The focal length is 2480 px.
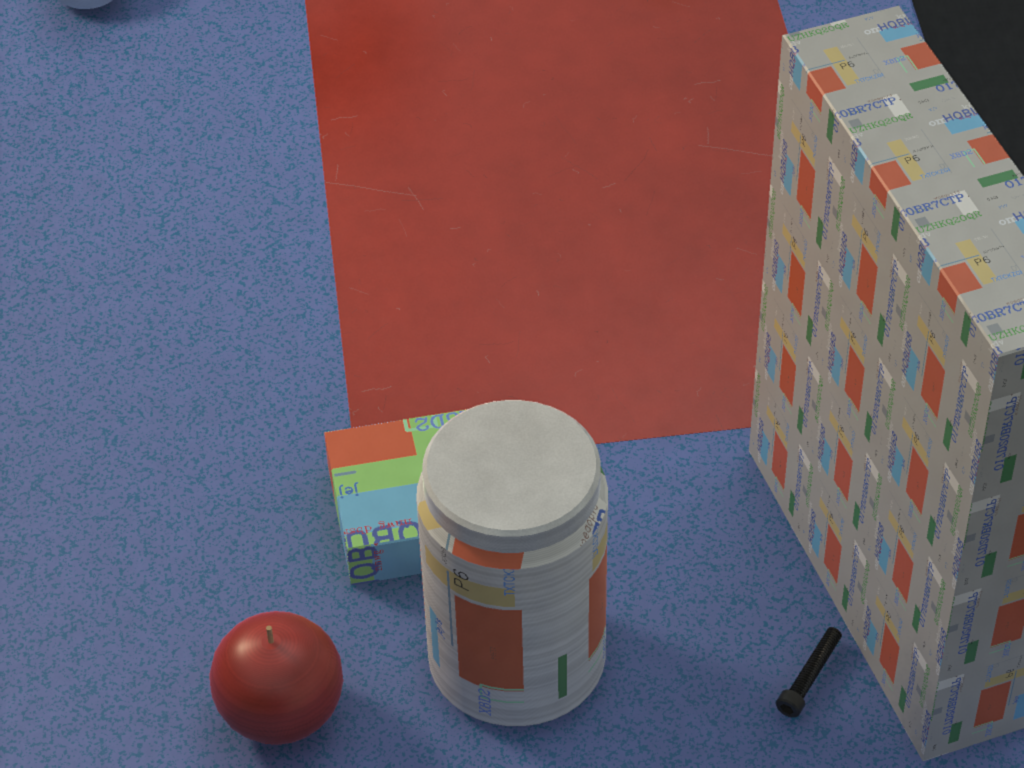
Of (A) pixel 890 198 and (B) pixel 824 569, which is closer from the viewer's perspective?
(A) pixel 890 198

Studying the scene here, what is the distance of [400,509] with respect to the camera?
1195 mm

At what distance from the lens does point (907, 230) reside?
0.977 metres

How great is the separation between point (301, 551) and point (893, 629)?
29.3cm

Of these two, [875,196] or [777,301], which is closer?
[875,196]

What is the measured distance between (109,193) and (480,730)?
419 mm

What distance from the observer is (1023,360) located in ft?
3.061

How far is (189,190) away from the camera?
4.559ft

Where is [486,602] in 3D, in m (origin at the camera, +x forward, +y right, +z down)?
(1.071, -0.011, 0.094)

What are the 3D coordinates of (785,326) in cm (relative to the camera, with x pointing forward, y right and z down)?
(114.8, 12.6, -2.7)

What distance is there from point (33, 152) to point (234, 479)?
27.8 cm

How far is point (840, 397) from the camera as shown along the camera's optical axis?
1103 millimetres

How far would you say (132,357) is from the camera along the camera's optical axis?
4.282 feet

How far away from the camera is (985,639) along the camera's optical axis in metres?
1.070

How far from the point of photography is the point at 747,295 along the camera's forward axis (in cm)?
132.6

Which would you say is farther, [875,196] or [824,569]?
[824,569]

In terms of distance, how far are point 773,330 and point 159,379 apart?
333 millimetres
